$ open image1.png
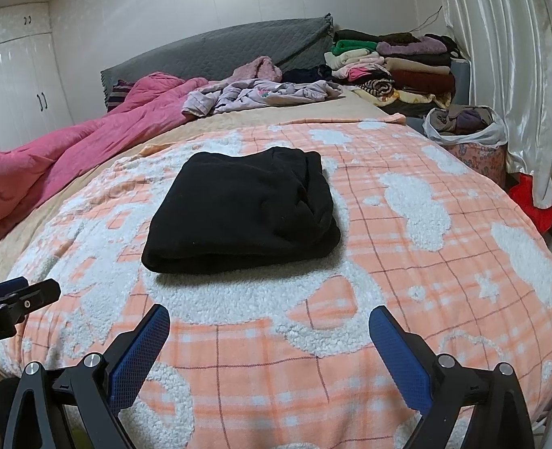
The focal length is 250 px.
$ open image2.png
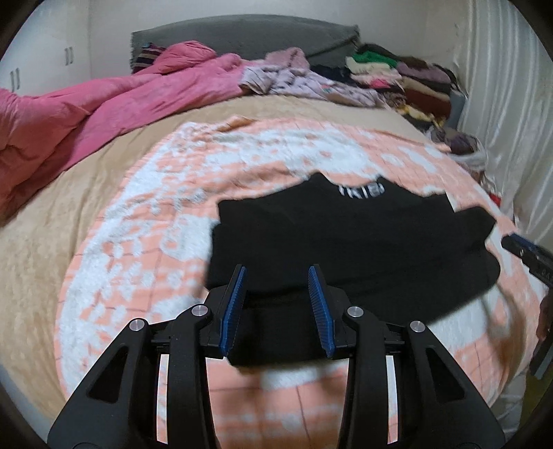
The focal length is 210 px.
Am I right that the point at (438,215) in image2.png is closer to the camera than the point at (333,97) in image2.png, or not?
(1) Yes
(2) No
(1) Yes

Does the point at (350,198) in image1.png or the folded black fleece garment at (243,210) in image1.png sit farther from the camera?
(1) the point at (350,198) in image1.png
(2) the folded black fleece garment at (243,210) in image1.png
(1) the point at (350,198) in image1.png

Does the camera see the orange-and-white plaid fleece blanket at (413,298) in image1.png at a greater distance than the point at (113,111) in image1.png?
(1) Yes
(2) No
(2) No

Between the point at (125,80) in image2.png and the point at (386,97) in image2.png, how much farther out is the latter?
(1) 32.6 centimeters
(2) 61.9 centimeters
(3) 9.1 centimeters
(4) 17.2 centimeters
(2) 61.9 centimeters

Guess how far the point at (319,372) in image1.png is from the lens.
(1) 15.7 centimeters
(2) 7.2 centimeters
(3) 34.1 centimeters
(1) 15.7 centimeters

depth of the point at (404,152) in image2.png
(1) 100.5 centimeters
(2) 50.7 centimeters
(2) 50.7 centimeters

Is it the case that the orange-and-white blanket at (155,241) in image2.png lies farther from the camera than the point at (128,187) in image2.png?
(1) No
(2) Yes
(1) No

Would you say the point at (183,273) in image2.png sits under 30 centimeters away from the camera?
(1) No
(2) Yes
(2) Yes

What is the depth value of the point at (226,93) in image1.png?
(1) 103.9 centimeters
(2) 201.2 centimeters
(1) 103.9 centimeters

